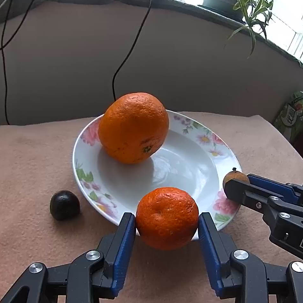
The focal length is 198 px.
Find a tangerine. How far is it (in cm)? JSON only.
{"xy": [167, 217], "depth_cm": 10.9}
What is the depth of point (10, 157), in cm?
17.3
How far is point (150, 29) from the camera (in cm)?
31.4
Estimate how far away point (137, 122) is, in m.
0.168
